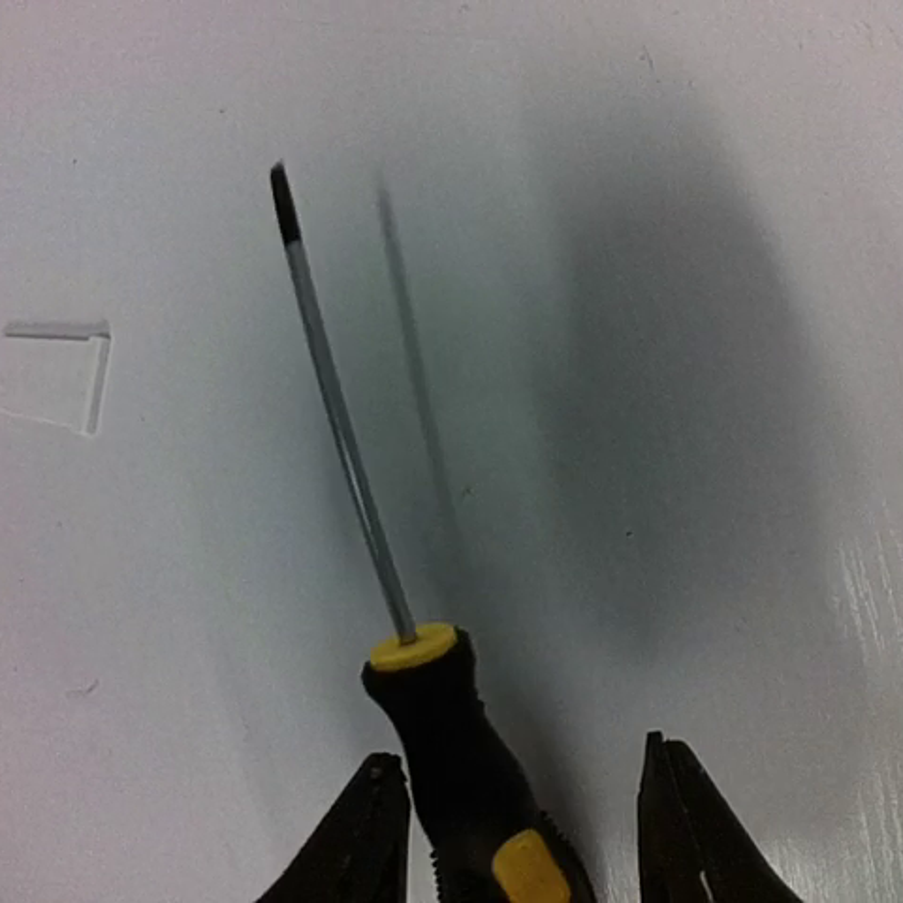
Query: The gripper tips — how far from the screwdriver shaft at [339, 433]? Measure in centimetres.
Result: roughly 7.5cm
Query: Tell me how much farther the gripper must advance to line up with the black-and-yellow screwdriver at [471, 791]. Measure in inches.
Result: Something like 0.3in.
